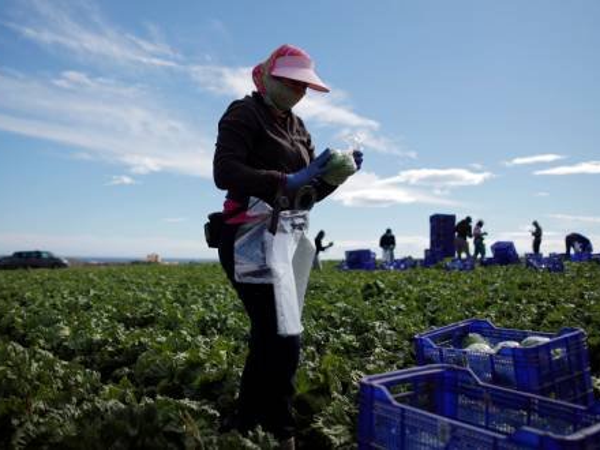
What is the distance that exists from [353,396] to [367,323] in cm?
316

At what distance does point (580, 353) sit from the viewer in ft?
10.1

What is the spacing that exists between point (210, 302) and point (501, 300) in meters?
5.22

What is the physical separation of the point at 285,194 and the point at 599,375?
3373 millimetres

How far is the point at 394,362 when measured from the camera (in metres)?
4.84

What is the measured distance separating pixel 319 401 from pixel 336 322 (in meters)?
3.44

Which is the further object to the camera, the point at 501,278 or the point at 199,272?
the point at 199,272

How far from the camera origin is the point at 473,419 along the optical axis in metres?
2.56

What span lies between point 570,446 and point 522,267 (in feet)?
55.2

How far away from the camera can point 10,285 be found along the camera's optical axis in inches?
642

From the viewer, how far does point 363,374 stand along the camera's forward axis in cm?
425

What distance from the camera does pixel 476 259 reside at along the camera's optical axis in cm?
2062

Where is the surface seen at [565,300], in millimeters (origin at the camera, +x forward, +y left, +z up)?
(8188, -4275, -1219)

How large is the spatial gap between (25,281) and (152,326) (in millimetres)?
12800

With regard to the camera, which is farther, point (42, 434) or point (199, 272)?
point (199, 272)

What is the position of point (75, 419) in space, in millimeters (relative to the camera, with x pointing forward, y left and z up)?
(3315, 1395, -1212)

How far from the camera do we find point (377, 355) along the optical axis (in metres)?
4.97

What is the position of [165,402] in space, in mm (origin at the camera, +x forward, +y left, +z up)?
(3327, 844, -1123)

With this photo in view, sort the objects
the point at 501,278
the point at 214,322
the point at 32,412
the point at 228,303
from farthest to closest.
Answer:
the point at 501,278 > the point at 228,303 > the point at 214,322 > the point at 32,412

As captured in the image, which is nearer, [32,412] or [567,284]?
[32,412]

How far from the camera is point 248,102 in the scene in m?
2.97

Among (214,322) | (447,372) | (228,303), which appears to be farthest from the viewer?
(228,303)

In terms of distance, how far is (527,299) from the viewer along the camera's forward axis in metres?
8.73
